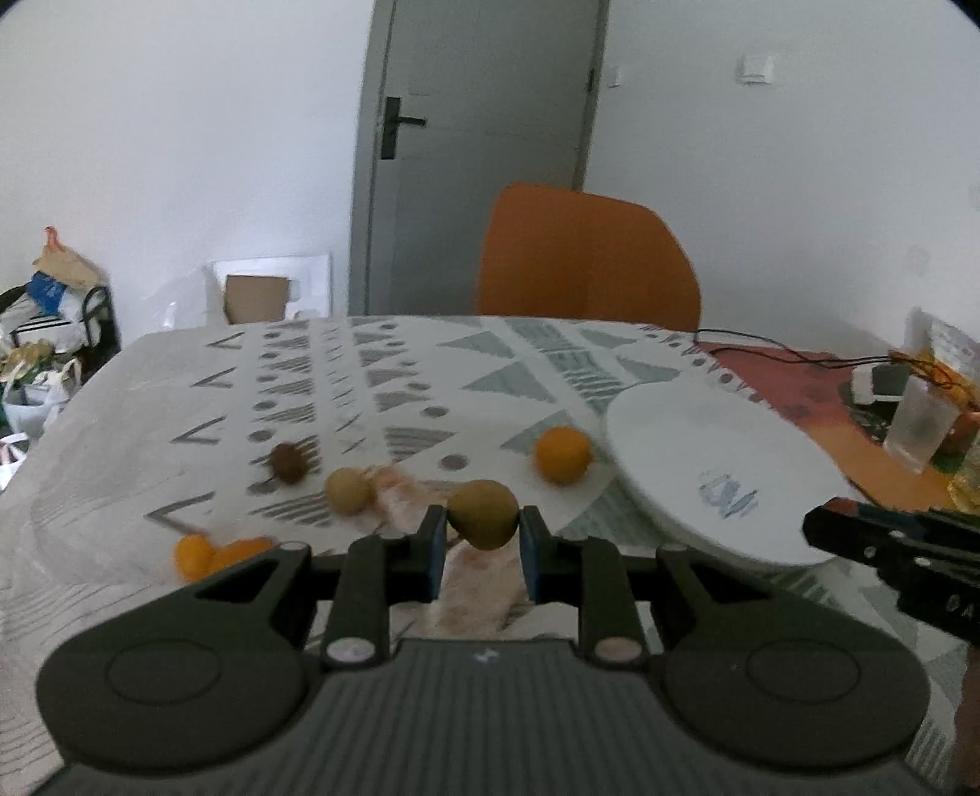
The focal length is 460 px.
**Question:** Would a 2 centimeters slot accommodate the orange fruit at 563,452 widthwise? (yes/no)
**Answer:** no

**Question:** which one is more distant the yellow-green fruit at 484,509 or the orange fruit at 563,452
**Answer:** It would be the orange fruit.

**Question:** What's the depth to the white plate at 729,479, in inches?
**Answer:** Depth: 12.5 inches.

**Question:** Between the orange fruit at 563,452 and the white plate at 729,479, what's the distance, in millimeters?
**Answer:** That's roughly 146 millimeters.

